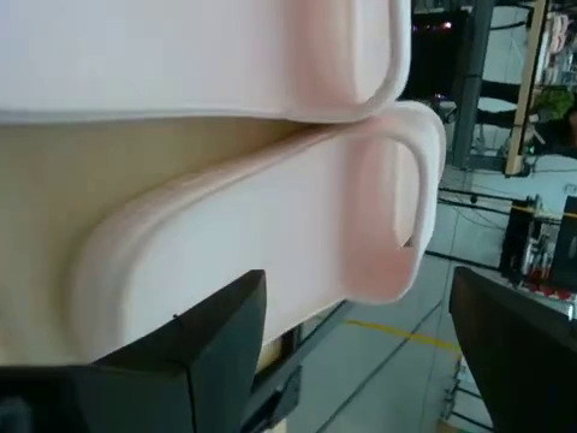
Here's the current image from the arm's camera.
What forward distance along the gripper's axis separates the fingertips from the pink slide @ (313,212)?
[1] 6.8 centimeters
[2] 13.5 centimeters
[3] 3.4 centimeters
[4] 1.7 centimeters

[1]

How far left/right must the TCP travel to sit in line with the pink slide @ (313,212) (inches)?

Left: 0.5 inches.

